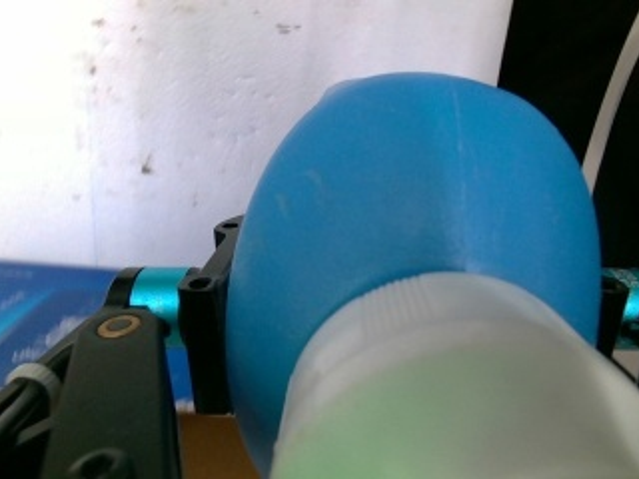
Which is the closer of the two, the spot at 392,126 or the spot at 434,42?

The spot at 392,126

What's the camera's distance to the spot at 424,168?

8.1 centimetres

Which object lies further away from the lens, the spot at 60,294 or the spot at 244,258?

The spot at 60,294

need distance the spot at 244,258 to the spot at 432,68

27.9 centimetres

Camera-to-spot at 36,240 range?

34.6 centimetres

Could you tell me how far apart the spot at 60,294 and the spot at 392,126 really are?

29.3 centimetres

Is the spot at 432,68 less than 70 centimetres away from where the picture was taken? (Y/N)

Y

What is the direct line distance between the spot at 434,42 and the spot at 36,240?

33.7 centimetres

